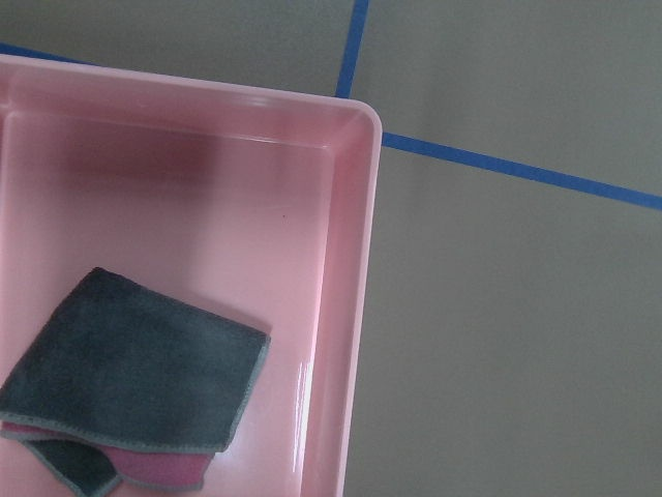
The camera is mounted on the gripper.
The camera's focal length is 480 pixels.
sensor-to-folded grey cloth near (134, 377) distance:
12.6 in
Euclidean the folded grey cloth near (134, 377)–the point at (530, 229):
12.0 in
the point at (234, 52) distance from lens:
12.9 in
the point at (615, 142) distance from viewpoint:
14.5 in
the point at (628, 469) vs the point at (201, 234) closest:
The point at (201, 234)
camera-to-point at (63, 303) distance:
12.5 in
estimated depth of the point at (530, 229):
14.4 in
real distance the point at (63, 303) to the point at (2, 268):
1.9 in
